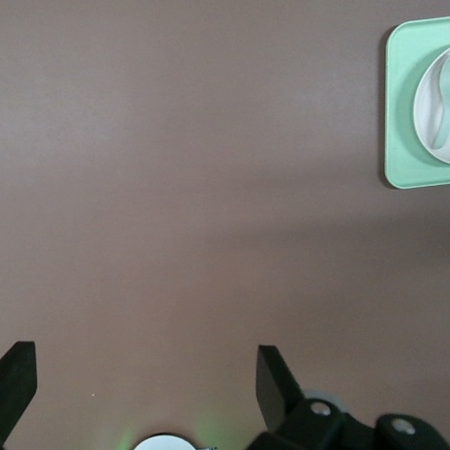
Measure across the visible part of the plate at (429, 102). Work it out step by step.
Real size ≈ 17.5 cm
Opposite edges: (445, 51), (445, 162)
Size in pixels = 162 - 51 = 111 px
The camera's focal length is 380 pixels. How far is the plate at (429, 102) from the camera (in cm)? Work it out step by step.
Depth = focal length × real size / size in pixels = 380 × 17.5 / 111 = 59.9 cm
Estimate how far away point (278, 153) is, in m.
0.627
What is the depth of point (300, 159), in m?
0.630
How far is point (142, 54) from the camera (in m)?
0.591
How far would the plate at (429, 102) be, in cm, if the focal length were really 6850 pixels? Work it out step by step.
Depth = focal length × real size / size in pixels = 6850 × 17.5 / 111 = 1080.0 cm
